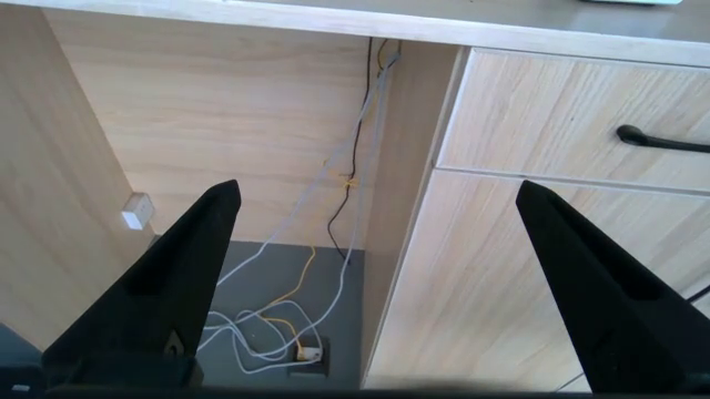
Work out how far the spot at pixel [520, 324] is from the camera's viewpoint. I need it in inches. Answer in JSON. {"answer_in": 23.6}
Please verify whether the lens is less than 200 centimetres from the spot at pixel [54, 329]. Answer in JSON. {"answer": true}
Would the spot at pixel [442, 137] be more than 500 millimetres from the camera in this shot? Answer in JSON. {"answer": false}
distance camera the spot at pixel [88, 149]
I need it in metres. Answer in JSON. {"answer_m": 0.901}
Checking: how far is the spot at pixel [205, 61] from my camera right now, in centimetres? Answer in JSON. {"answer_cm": 80.4}
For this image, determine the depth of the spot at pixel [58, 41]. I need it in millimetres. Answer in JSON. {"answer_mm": 795}
